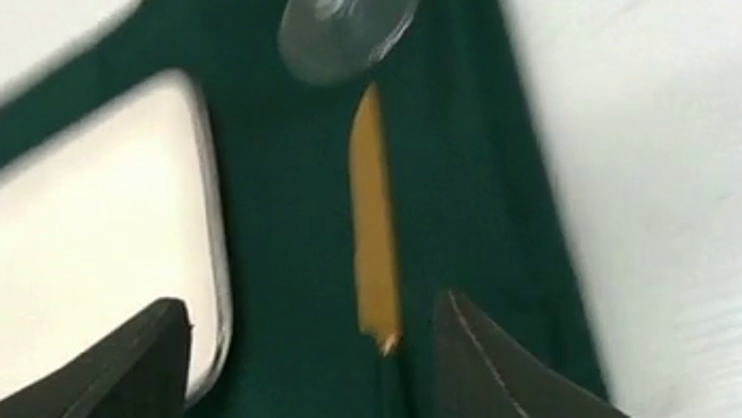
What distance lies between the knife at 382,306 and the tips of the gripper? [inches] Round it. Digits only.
7
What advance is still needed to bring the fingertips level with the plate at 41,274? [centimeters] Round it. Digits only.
17
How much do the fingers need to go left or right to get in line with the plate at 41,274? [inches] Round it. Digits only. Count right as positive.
-6
